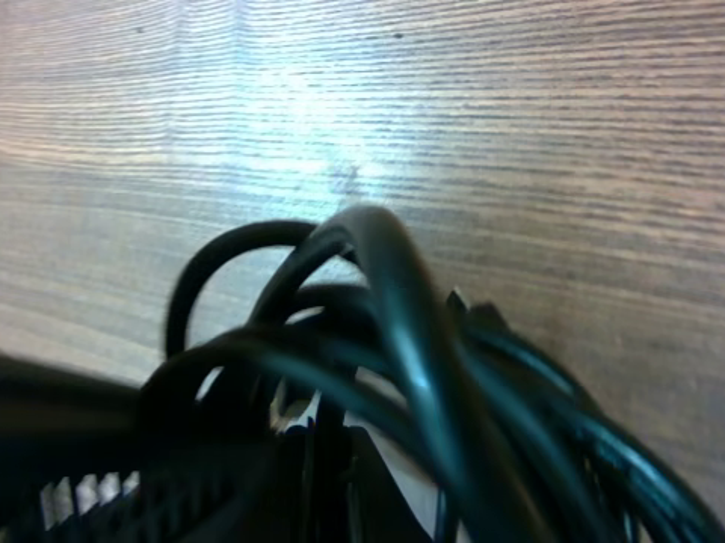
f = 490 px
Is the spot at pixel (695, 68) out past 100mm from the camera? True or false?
true
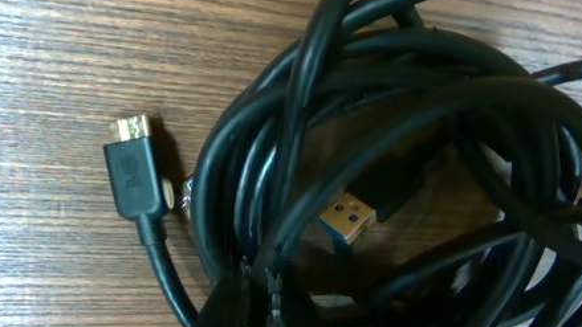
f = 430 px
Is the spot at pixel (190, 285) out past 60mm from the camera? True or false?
true
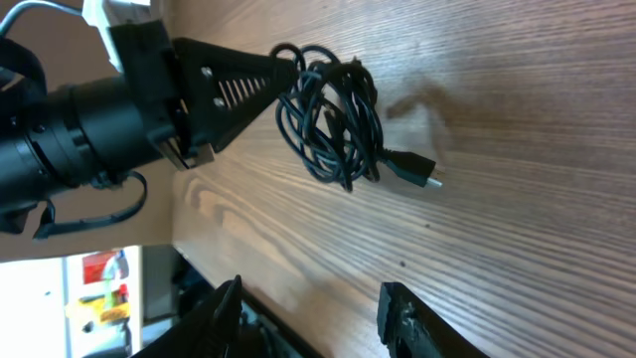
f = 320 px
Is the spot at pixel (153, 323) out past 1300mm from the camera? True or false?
true
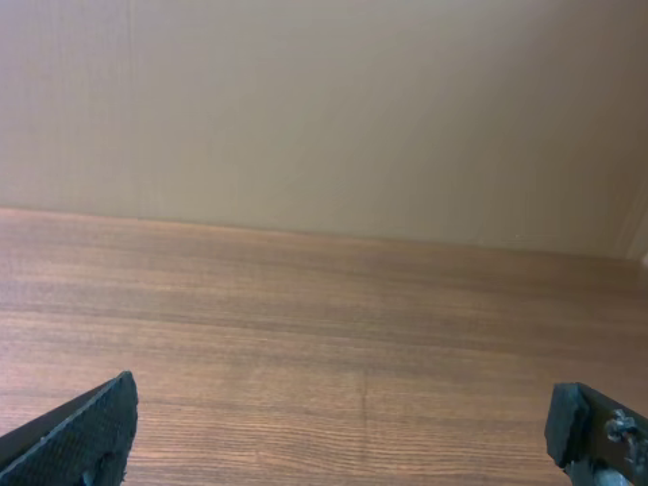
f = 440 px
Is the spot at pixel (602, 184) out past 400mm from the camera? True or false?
true
